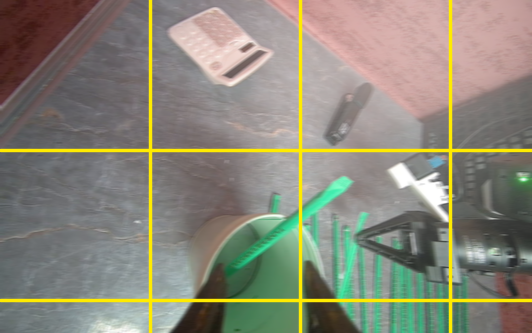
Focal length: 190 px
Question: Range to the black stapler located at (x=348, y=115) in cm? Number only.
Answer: 39.2

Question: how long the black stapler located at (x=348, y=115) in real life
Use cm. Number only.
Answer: 15.1

